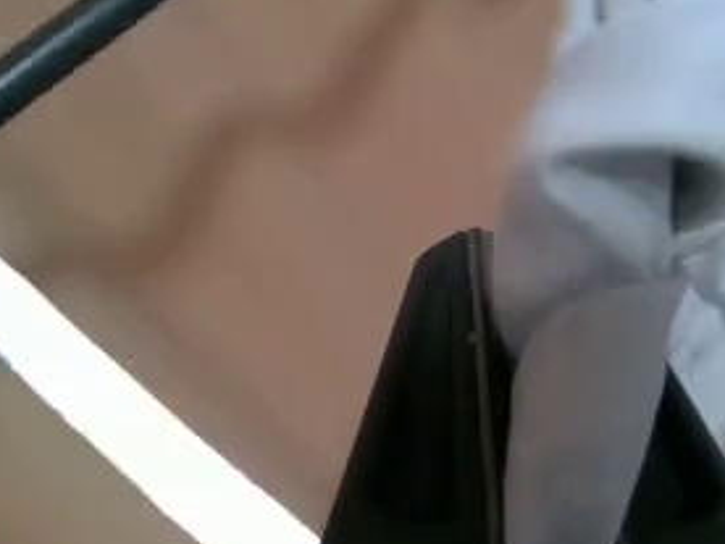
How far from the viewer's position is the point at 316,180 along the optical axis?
2.306 feet

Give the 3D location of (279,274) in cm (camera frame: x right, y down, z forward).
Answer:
(-6.6, 0.1, 70.7)

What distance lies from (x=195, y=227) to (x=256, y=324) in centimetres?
9.7

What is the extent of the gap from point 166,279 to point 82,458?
0.466ft

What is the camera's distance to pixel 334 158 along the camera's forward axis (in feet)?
2.319

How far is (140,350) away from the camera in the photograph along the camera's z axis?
2.099 ft

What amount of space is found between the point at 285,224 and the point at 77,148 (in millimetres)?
170

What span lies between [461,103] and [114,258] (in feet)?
1.055

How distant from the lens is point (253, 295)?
702 mm

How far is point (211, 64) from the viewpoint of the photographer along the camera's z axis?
2.034 ft

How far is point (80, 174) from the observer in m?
0.598

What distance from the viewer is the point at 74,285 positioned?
59.9 centimetres

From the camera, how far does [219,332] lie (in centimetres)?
68.9

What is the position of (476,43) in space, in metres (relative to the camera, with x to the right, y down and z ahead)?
(0.099, -0.198, 0.743)

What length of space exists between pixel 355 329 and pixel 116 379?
0.709ft

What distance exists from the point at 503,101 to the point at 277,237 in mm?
249

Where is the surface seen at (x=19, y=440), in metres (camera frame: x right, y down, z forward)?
(-0.235, 0.116, 0.613)

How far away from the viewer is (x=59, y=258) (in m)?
0.590
